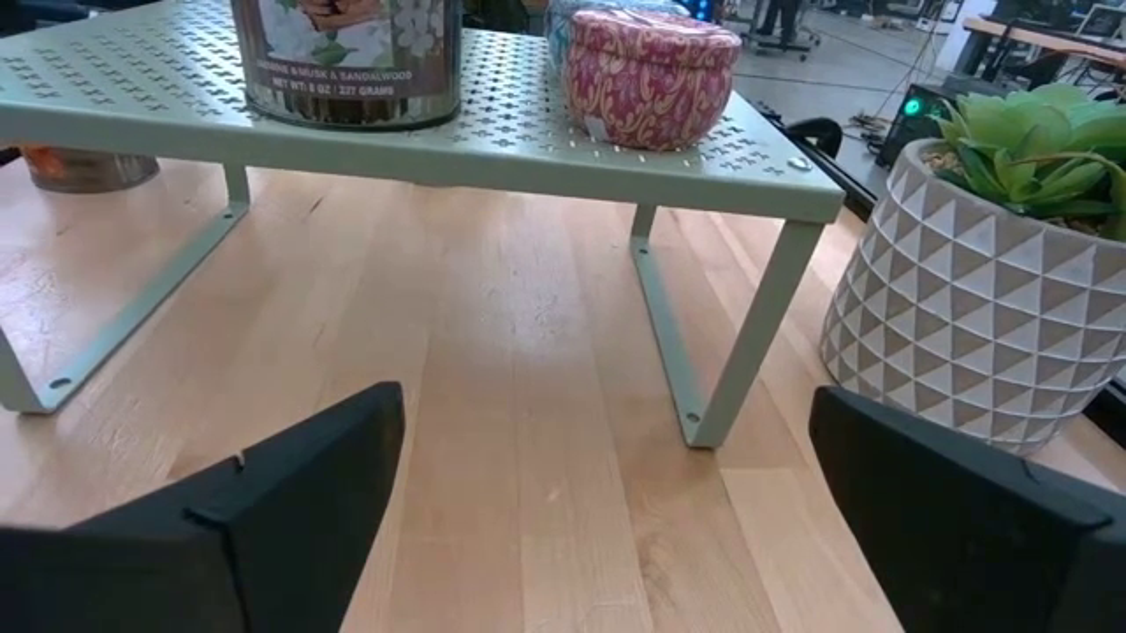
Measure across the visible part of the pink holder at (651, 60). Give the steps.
Physical span ≈ 5.7 cm
Opposite edges: (566, 69), (728, 92)
Span in the image = √((728 - 566)² + (92 - 69)²) = 164 px
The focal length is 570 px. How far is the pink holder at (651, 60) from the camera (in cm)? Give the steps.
Depth = focal length · physical span / span in the image = 570 · 5.7 / 164 = 19.8 cm
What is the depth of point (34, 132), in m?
0.171
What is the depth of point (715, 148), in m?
0.213
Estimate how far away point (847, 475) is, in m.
0.096
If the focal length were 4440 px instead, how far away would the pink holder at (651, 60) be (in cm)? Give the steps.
Depth = focal length · physical span / span in the image = 4440 · 5.7 / 164 = 154.3 cm
